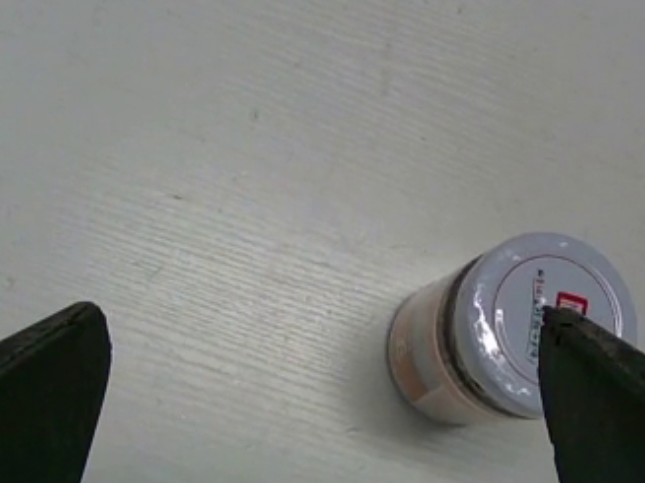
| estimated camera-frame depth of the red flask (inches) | not in this picture |
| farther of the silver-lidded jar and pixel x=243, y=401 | pixel x=243, y=401 |
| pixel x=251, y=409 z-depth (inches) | 12.4 |
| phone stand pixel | can't see any phone stand |
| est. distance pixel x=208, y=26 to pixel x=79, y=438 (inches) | 10.1 |
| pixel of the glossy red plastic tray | glossy red plastic tray not visible |
